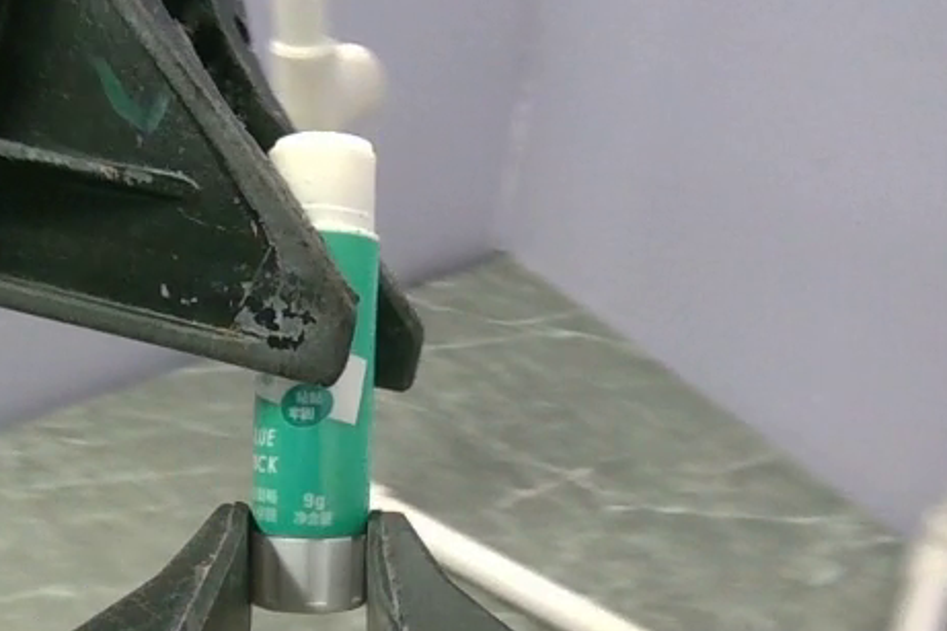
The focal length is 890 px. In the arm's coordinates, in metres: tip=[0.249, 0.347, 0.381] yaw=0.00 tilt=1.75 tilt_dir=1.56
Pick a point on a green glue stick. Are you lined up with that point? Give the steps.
Green glue stick: at (313, 418)
Going straight down, the gripper lands at: (316, 531)
Offset right in the picture ~ 0.001 m
Offset up in the picture ~ 0.004 m
Picture right, in the arm's axes = (cos(yaw), sin(yaw)) = (cos(0.00), sin(0.00)) = (1.000, 0.000)
Picture up, in the arm's axes = (-sin(yaw), cos(yaw)) = (0.000, 1.000)
Move = offset right * picture right + offset up * picture up = 0.001 * (1.000, 0.000) + 0.004 * (0.000, 1.000) = (0.001, 0.004) m
Target = tip + move = (0.249, 0.347) + (0.001, 0.004) = (0.250, 0.351) m
Length of the move = sqrt(0.001**2 + 0.004**2) = 0.004 m
Lined up (within 0.02 m)? 0.004 < 0.02, so yes
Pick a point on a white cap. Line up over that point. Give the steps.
White cap: at (325, 161)
Going straight down, the gripper lands at: (316, 531)
Offset right in the picture ~ 0.004 m
Offset up in the picture ~ 0.028 m
Picture right, in the arm's axes = (cos(yaw), sin(yaw)) = (cos(0.00), sin(0.00)) = (1.000, 0.000)
Picture up, in the arm's axes = (-sin(yaw), cos(yaw)) = (0.000, 1.000)
Move = offset right * picture right + offset up * picture up = 0.004 * (1.000, 0.000) + 0.028 * (0.000, 1.000) = (0.004, 0.028) m
Target = tip + move = (0.249, 0.347) + (0.004, 0.028) = (0.253, 0.375) m
Length of the move = sqrt(0.004**2 + 0.028**2) = 0.028 m
Lined up before moving (within 0.02 m)? 0.028 >= 0.02, so no
